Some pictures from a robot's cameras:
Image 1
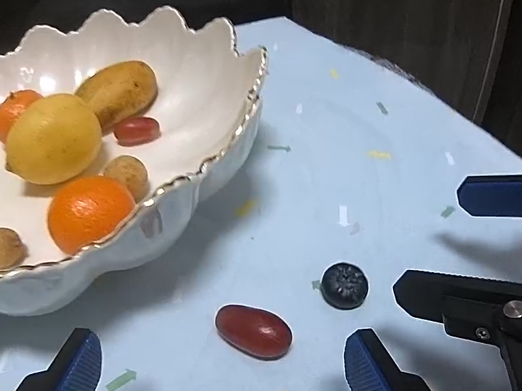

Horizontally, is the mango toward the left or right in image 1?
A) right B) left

B

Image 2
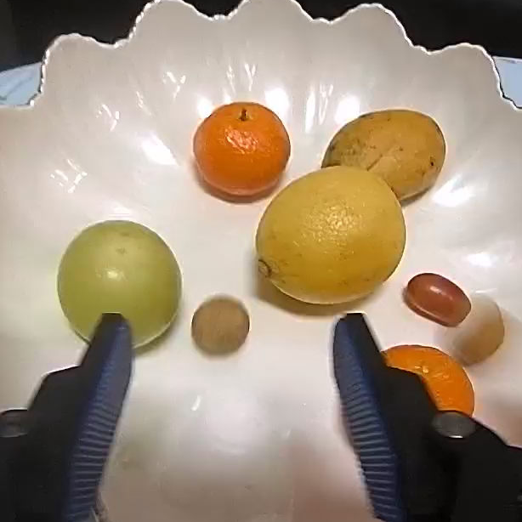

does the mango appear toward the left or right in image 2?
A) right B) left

A

